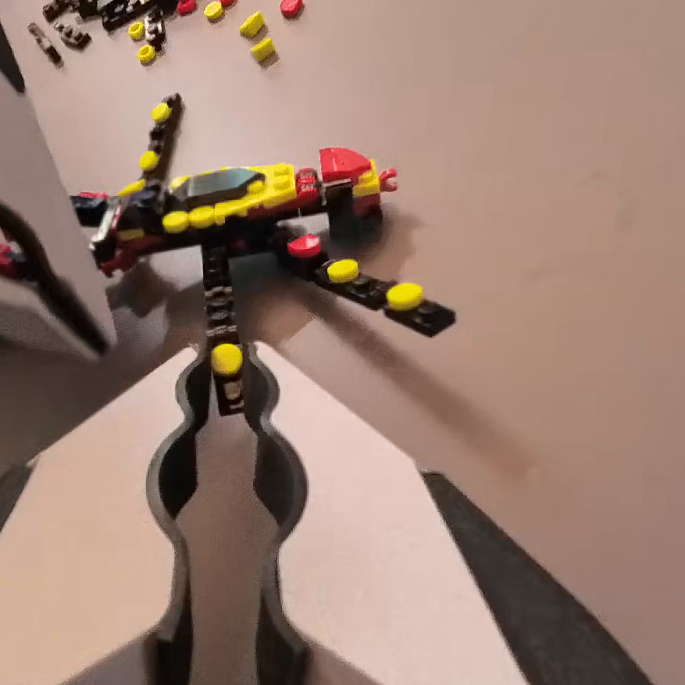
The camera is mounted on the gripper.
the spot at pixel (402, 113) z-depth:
22.7 cm
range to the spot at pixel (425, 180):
21.1 cm
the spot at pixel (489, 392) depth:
17.4 cm
